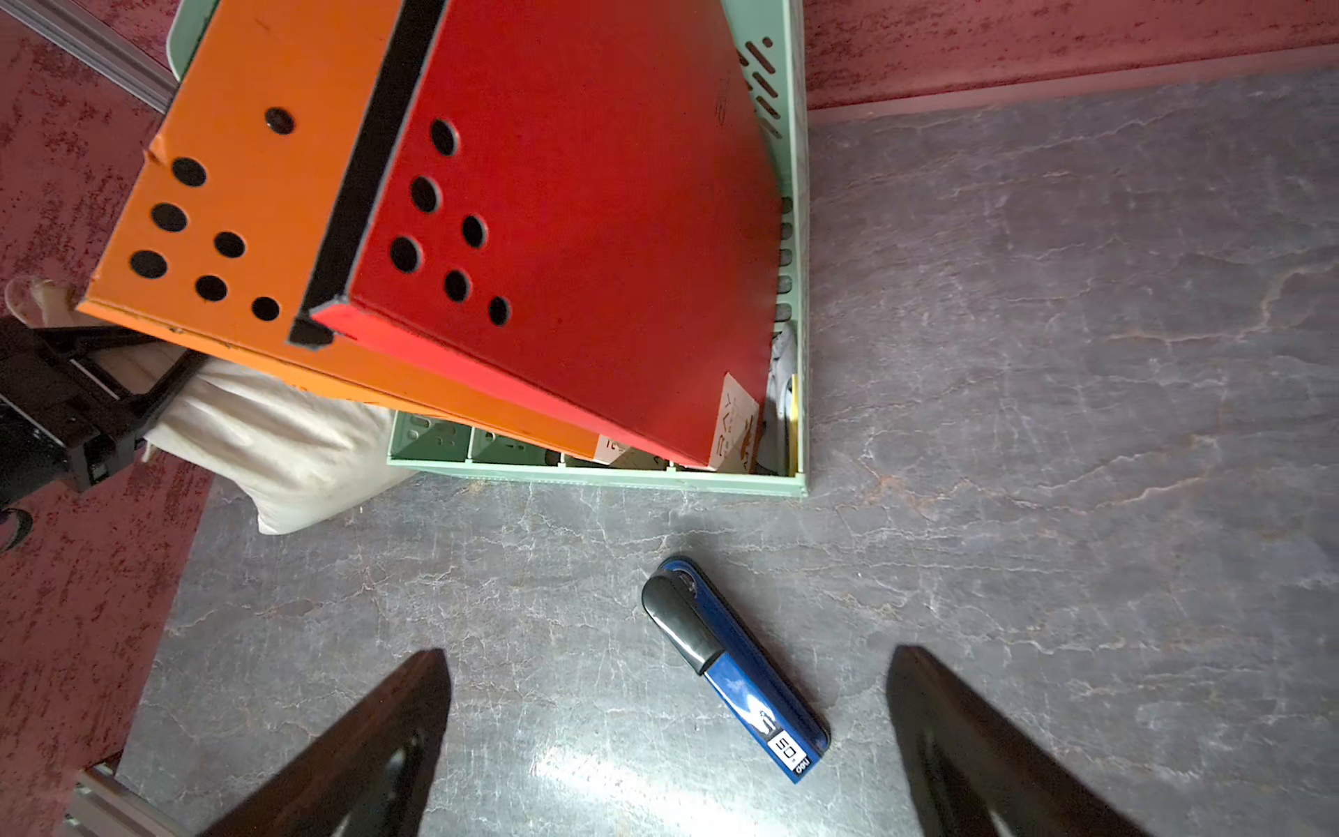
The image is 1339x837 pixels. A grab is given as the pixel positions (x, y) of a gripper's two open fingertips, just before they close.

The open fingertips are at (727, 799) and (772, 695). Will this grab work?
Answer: No

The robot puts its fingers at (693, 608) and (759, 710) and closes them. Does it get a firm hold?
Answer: No

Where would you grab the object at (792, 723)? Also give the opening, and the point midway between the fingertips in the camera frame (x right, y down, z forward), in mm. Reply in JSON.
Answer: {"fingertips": [[688, 694], [764, 619]], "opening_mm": 73, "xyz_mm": [45, 160, 325]}

